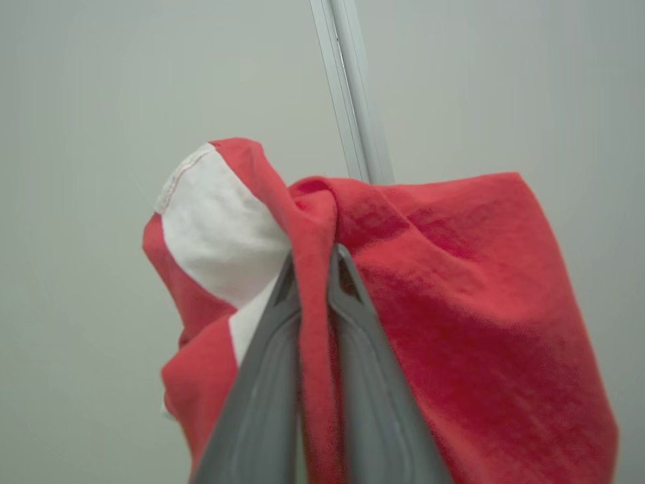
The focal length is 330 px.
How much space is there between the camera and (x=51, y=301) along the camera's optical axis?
0.41 m

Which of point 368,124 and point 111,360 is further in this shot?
point 368,124

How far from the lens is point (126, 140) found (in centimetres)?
45.2

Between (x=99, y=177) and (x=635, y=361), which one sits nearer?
(x=99, y=177)

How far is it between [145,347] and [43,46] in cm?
42.5

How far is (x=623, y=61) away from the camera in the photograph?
55.8 centimetres

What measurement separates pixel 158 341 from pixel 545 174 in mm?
669

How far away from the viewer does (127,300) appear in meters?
0.43

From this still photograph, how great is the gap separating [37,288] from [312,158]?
1.336 feet

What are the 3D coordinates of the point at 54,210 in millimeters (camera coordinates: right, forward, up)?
(-356, 425, 42)

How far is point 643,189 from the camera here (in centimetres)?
59.3

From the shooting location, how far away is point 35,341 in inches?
15.86

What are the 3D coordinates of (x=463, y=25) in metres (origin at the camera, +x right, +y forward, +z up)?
(0.247, 0.550, 0.378)

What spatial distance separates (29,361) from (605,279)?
2.957 ft

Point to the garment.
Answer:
(466, 303)

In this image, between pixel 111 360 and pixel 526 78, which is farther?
pixel 526 78

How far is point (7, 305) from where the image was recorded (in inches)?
15.70

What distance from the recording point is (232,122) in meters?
0.49
